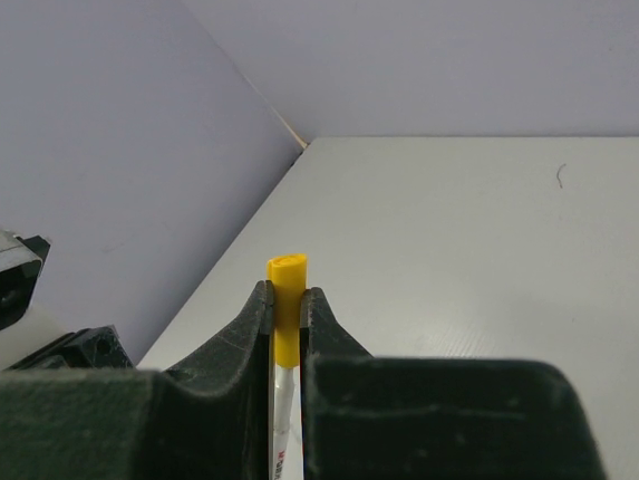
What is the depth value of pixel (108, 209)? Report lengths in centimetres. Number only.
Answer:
70.2
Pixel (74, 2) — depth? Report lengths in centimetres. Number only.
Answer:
62.4
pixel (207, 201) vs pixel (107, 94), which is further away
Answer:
pixel (207, 201)
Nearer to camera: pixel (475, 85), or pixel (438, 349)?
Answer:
pixel (438, 349)
